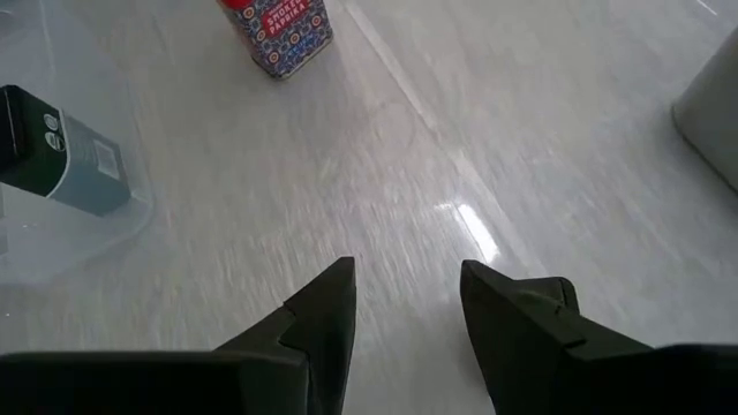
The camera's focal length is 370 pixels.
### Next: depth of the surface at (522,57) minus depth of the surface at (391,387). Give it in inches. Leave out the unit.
2.6

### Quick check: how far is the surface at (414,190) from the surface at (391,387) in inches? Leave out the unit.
5.0

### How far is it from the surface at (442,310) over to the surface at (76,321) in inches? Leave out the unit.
10.3

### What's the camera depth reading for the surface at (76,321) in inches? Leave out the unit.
10.5

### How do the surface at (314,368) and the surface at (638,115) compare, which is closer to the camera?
surface at (314,368)

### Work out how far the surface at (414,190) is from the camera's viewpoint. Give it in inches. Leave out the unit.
10.4

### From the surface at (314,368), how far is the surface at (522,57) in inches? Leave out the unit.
11.7

